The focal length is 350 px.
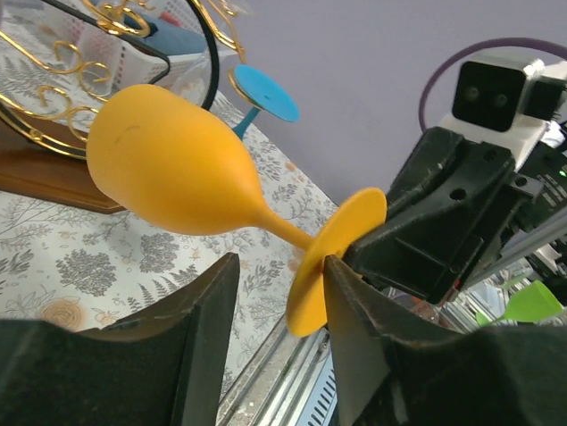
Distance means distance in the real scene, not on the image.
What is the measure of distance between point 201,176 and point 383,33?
70.0cm

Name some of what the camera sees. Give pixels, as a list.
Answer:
- orange wine glass (167,168)

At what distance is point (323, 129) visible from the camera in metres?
0.85

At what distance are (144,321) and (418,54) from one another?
2.598 ft

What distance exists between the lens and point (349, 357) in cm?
7.7

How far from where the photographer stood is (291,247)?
629 millimetres

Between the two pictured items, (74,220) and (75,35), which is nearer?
(74,220)

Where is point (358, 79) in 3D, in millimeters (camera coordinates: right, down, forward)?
(168, -298, 779)

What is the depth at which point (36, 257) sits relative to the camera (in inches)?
14.42

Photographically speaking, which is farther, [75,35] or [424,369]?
[75,35]

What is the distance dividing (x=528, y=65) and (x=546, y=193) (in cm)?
9.9

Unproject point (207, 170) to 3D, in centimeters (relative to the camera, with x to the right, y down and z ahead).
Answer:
(-3.9, -2.2, 17.8)

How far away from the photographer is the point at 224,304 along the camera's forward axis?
4.42 inches

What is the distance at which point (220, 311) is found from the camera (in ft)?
0.34

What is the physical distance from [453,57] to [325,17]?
28.4 cm

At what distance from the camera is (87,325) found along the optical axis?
1.162ft

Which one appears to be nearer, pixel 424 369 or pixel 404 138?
pixel 424 369

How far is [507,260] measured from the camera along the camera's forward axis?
2.088 feet
